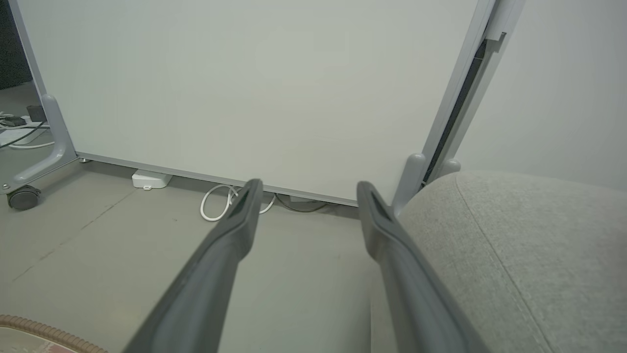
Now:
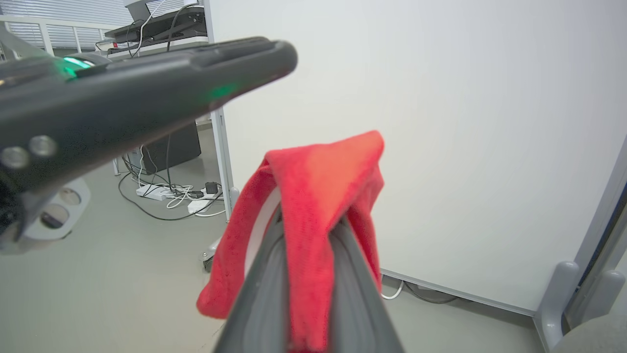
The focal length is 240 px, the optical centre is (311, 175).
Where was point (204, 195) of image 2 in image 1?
[28, 123]
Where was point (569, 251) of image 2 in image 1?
[418, 143]
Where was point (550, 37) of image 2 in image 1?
out of view
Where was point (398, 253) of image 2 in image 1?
[265, 162]
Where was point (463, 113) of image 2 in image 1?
out of view
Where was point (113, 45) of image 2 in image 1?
out of view
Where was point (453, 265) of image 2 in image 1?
[318, 169]
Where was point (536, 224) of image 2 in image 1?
[391, 116]
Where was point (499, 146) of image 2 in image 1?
[358, 21]
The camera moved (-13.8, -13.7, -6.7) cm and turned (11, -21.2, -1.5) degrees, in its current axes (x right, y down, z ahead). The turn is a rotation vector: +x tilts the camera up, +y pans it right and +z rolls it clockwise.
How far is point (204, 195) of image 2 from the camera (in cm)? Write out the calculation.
Same point in image 1: (28, 123)
Lens distortion: too large to triangulate
Depth by eye ≈ 136.0 cm
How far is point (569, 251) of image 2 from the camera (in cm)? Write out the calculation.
Same point in image 1: (418, 143)
Lens distortion: too large to triangulate
Depth by eye ≈ 49.3 cm
